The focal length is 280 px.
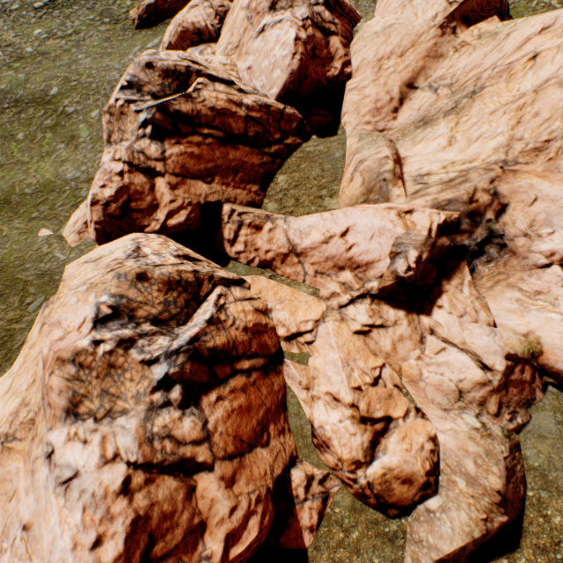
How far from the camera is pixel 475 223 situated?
48.6ft

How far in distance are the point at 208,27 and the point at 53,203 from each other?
74.0 feet

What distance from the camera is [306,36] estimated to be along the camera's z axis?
21469mm

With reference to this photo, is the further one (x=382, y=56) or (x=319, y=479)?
(x=382, y=56)

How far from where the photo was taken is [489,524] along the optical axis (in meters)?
10.7

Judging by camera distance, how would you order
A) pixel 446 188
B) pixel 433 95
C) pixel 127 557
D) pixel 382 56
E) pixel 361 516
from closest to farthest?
pixel 127 557 → pixel 361 516 → pixel 446 188 → pixel 433 95 → pixel 382 56

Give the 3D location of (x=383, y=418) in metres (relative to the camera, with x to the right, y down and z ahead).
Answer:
(4.65, 6.26, 12.89)

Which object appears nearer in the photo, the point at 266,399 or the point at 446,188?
the point at 266,399

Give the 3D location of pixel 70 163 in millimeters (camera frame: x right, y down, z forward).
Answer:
(-18816, -10567, 25141)

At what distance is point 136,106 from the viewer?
18.4m

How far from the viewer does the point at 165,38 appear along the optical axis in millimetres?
28734

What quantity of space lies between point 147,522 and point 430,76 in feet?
99.3

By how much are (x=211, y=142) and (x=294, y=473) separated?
1972cm

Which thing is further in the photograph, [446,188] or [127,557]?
[446,188]

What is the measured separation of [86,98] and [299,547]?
3990 cm

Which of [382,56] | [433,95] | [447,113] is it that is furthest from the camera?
[382,56]

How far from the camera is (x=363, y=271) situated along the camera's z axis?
15.6 m

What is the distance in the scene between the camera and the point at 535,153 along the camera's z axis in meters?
14.6

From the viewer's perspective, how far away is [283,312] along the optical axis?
16.2 m

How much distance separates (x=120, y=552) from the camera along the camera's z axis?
8695 mm

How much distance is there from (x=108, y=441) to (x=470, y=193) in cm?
1973

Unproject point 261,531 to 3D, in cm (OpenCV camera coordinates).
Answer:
(-76, 959, 1079)

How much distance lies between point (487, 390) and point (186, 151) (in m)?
21.0
